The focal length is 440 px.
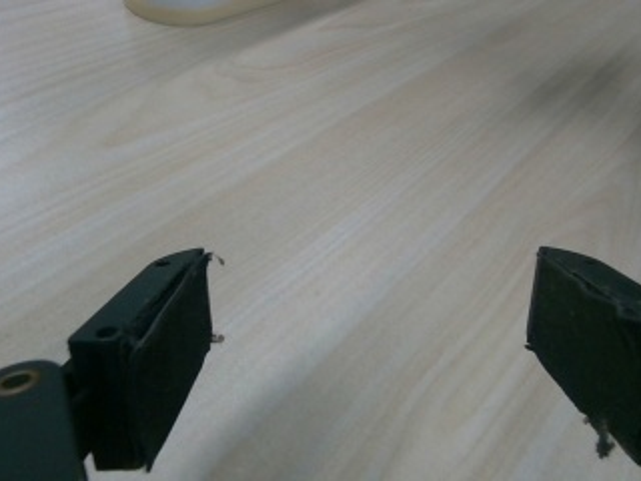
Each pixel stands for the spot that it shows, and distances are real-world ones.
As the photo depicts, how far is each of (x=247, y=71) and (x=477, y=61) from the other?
0.501ft

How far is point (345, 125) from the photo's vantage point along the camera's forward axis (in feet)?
0.73

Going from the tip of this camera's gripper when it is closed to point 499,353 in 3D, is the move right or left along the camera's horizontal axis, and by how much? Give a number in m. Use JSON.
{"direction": "right", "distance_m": 0.052}

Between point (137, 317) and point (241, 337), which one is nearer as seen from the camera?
point (137, 317)

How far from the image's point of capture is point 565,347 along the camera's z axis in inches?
3.09

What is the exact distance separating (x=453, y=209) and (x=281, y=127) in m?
0.09

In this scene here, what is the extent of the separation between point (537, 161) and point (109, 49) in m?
0.24

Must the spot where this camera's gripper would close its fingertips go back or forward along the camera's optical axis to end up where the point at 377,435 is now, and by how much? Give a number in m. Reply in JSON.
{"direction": "forward", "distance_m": 0.021}

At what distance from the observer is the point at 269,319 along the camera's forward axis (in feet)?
0.50

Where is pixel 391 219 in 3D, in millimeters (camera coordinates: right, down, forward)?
(31, -9, 189)

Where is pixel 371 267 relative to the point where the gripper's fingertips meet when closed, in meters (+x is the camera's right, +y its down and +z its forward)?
(0.007, 0.003, 0.059)

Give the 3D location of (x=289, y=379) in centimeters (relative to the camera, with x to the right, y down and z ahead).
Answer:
(-1.0, 4.5, 14.1)

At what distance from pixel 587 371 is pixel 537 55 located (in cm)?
29.6

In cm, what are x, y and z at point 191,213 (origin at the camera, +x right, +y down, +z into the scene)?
(-5.2, -1.1, 17.7)

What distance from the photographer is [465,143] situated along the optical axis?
0.23 meters

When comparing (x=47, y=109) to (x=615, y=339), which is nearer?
(x=615, y=339)

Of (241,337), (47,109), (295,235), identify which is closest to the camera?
(241,337)

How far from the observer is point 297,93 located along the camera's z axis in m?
0.23

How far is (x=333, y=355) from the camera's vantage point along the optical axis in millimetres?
148

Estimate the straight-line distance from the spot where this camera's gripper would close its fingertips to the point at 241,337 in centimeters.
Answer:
5.9

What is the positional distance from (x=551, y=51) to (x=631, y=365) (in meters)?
0.32

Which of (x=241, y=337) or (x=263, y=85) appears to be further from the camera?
(x=263, y=85)

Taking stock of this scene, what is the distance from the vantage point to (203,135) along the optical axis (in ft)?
0.67

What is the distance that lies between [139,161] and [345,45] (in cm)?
15.2

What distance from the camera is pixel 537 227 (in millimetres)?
199

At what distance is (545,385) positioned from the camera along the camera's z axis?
152 millimetres

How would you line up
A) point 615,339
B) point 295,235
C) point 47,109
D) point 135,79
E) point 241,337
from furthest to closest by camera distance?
point 135,79 → point 47,109 → point 295,235 → point 241,337 → point 615,339
